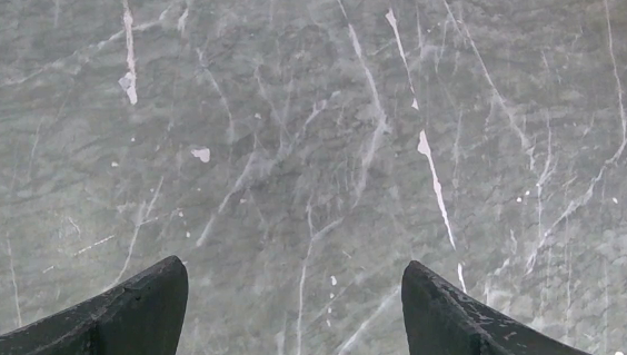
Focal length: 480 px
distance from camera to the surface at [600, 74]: 45.7 centimetres
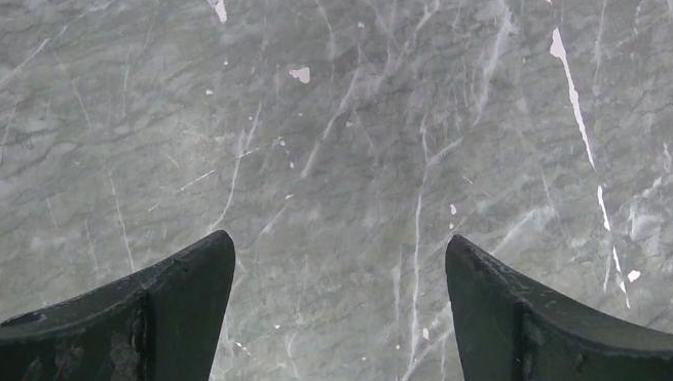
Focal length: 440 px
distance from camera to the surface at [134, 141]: 30.0 centimetres
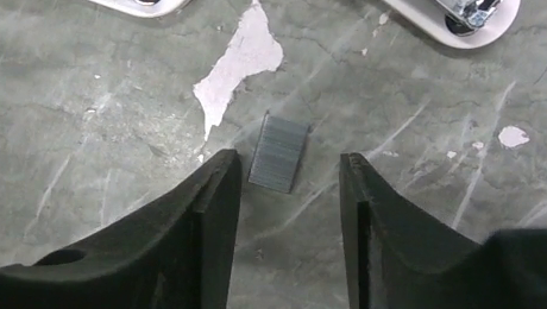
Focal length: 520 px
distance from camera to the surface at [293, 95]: 14.8 centimetres
